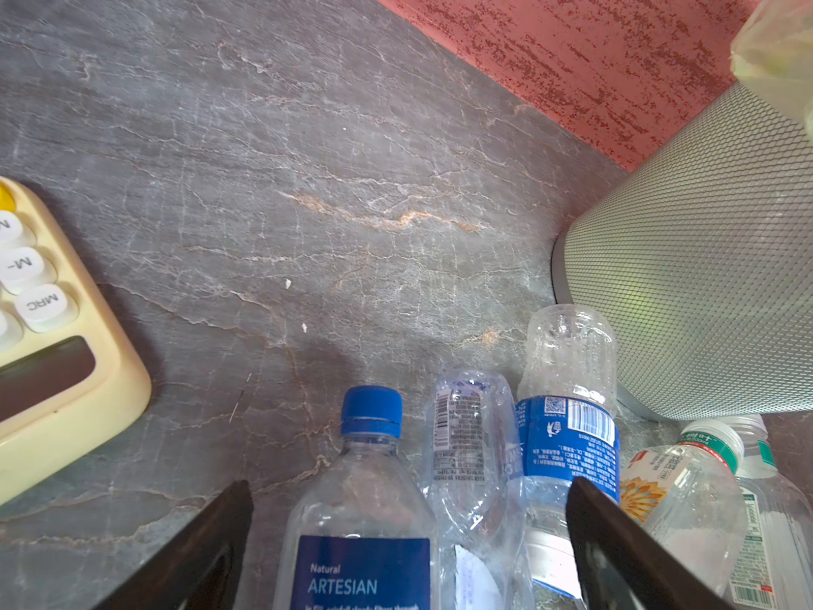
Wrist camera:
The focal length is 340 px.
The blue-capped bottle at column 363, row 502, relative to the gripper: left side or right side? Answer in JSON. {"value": "left"}
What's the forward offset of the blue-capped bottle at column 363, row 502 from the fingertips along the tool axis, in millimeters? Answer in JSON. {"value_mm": 26}
